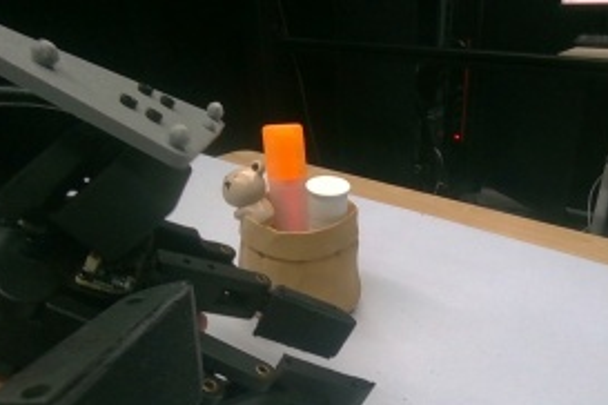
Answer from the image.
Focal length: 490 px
the white cylinder @ (x=326, y=188) grasp width (m): 0.022
